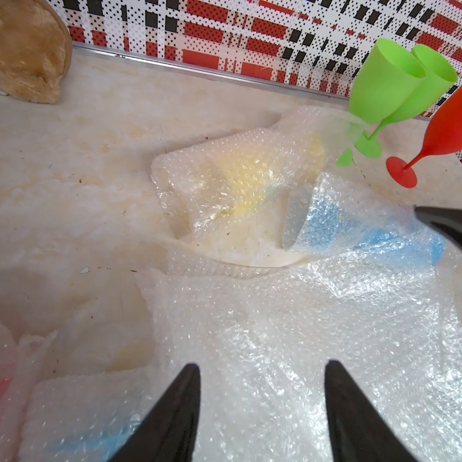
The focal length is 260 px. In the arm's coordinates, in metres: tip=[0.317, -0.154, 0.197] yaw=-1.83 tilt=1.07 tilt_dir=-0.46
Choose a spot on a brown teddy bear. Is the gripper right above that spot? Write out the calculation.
Brown teddy bear: at (9, 44)
Where the gripper would land: (193, 392)
Gap right in the picture ≈ -0.235 m
Gap up in the picture ≈ 0.282 m
Picture right, in the arm's axes = (cos(yaw), sin(yaw)) = (cos(-1.83), sin(-1.83)) = (-0.256, -0.967)
Picture up, in the arm's axes = (-sin(yaw), cos(yaw)) = (0.967, -0.256)
Move = gap right * picture right + gap up * picture up = -0.235 * (-0.256, -0.967) + 0.282 * (0.967, -0.256) = (0.333, 0.155) m
Target = tip + move = (0.317, -0.154) + (0.333, 0.155) = (0.650, 0.001) m
Distance to move = sqrt(0.333^2 + 0.155^2) = 0.367 m
Lined up (within 0.02 m)? 0.367 >= 0.02, so no
